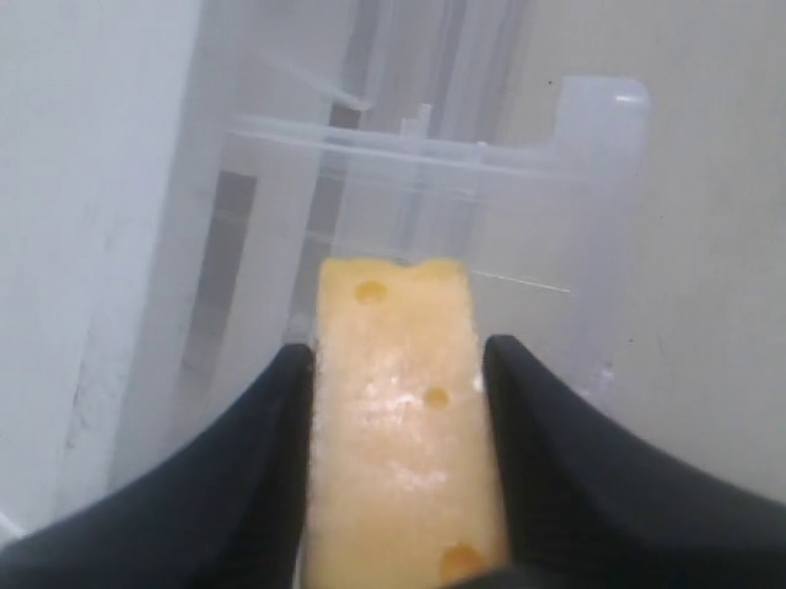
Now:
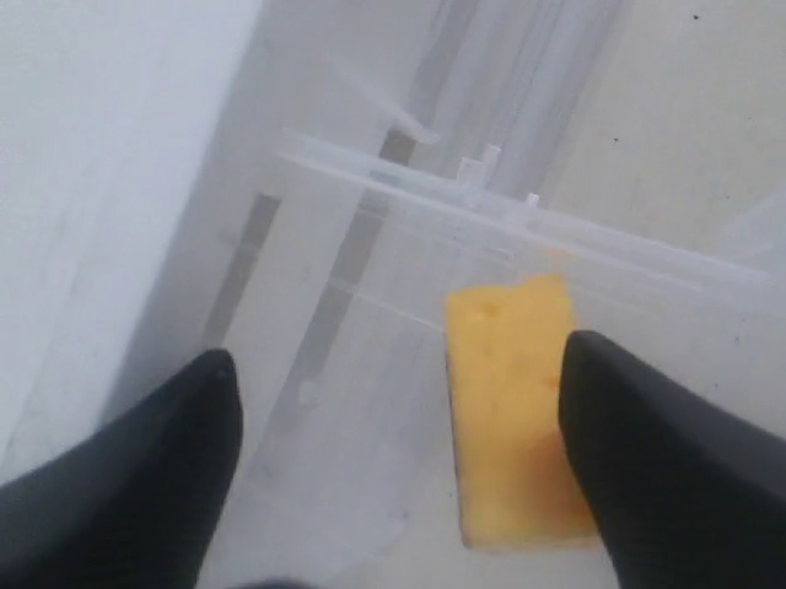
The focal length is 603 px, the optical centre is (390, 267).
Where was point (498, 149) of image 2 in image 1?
[429, 106]
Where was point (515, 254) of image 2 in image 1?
[476, 195]
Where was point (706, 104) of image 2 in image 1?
[613, 32]
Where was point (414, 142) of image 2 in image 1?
[353, 111]
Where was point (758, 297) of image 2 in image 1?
[682, 188]
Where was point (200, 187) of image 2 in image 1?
[184, 164]
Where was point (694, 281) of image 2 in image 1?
[628, 186]
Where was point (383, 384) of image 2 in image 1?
hidden
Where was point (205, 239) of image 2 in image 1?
[195, 202]
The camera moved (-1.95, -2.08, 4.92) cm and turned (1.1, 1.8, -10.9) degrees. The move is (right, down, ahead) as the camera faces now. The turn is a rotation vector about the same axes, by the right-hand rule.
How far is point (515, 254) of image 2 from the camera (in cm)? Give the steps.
Match in image 1: (476, 195)
Lens distortion: small
Corrected for the turn = (476, 195) rotated by (-1.1, -1.8, 10.9) degrees = (468, 223)
Shift in x = 468 − 515 = -47 px
Pixels from centre = 468 − 390 = 78 px
Depth = (focal length × move right − pixels from centre × move ahead) ÷ shift = (603 × (-1.95) − 78 × 4.92) ÷ (-47) = (-1175.85 − 383.76) ÷ (-47) = -1559.61 ÷ (-47) = 33.2 cm
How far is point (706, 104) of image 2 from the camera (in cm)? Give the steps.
Match in image 1: (613, 32)
Lens distortion: small
Corrected for the turn = (613, 32) rotated by (-1.1, -1.8, 10.9) degrees = (629, 92)
Shift in x = 629 − 706 = -77 px
Pixels from centre = 629 − 390 = 239 px
Depth = (focal length × move right − pixels from centre × move ahead) ÷ shift = (603 × (-1.95) − 239 × 4.92) ÷ (-77) = (-1175.85 − 1175.88) ÷ (-77) = -2351.73 ÷ (-77) = 30.5 cm
